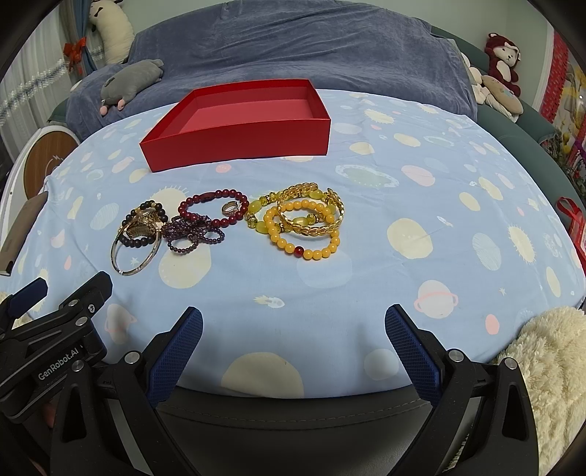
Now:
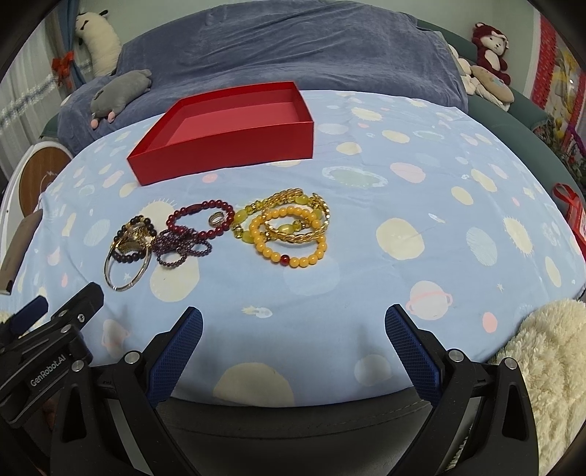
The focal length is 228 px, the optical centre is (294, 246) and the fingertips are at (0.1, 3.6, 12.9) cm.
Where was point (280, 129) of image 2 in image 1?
[295, 124]
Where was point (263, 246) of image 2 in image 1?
[277, 237]
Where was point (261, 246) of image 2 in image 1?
[276, 237]
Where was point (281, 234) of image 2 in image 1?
[296, 226]
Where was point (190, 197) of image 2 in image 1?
[203, 185]
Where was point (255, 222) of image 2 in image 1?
[270, 213]
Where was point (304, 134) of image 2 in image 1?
[320, 131]
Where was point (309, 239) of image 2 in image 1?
[323, 233]
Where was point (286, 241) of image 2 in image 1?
[300, 233]
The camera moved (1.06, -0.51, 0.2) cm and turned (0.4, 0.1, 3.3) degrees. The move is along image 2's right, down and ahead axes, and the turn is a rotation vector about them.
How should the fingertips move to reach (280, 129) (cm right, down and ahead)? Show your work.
Same point in image 1: (295, 124)
Lens distortion: too large to triangulate
Estimated depth ≈ 22.8 cm
Right of the camera ≈ -1.5 cm
Down from the camera ≈ -13.0 cm
From the fingertips = (right, down, depth) − fingertips = (-1.5, -13.0, 22.8) − (0.1, 3.6, 12.9) = (-1.6, -16.6, 9.9) cm
Is that point where the fingertips would close? no
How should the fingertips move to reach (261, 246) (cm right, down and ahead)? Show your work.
Same point in image 1: (276, 237)
Lens distortion: small
Corrected for the turn = (276, 237) rotated by (-0.4, -0.1, -3.3) degrees = (275, 240)
Disparity in x = 275 − 261 = 14 px
Pixels from centre = 275 − 294 = -19 px
Depth = (focal length × move right − pixels from centre × move ahead) / disparity = (228 × 1.06 − (-19) × 0.2) / 14 = (241.68 − (-3.8)) / 14 = 245.48 / 14 = 17.5 cm
Right of the camera = (x − centre x) × depth / focal length = (261 − 294) × 17.5 / 228 = -2.5 cm
Down from the camera = (y − centre y) × depth / focal length = (246 − 246) × 17.5 / 228 = 0.0 cm
From the fingertips = (right, down, depth) − fingertips = (-2.5, 0.0, 17.5) − (0.1, 3.6, 12.9) = (-2.6, -3.6, 4.6) cm
Is that point where the fingertips would close? no
